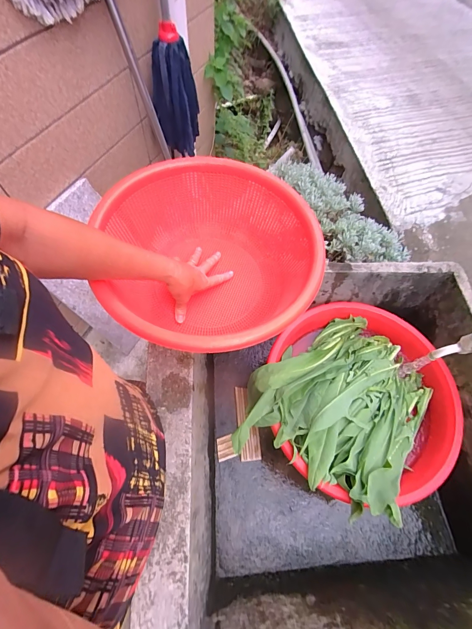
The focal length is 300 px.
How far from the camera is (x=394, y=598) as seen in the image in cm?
50.0

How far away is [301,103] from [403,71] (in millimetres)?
619

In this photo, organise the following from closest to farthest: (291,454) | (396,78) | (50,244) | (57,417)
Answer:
(57,417)
(50,244)
(291,454)
(396,78)

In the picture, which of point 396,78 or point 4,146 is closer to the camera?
point 4,146

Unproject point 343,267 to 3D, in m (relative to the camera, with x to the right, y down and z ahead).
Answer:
(0.233, -0.102, 0.657)

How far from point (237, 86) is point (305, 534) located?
1655 mm

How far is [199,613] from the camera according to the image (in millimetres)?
444

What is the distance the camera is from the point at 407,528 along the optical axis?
64.0cm

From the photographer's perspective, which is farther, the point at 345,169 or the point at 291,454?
the point at 345,169

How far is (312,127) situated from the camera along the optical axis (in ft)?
6.41

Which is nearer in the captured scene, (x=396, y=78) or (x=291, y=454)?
(x=291, y=454)

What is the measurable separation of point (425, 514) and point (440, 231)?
1142 millimetres

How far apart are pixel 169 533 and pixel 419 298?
2.367 ft

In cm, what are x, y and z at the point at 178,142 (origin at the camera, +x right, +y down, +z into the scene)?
(-20.5, -61.8, 108.3)

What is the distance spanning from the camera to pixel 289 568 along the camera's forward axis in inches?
23.39

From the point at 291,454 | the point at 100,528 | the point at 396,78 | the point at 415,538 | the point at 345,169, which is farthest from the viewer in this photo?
the point at 396,78

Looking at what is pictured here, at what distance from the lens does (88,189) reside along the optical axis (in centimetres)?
91.1

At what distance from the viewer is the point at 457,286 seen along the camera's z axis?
2.190 feet

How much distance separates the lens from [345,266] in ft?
2.16

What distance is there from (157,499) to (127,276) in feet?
0.95

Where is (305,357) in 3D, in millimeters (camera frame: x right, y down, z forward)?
(151, 94, 660)

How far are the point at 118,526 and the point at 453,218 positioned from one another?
66.73 inches

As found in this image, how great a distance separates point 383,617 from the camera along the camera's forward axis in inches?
18.19
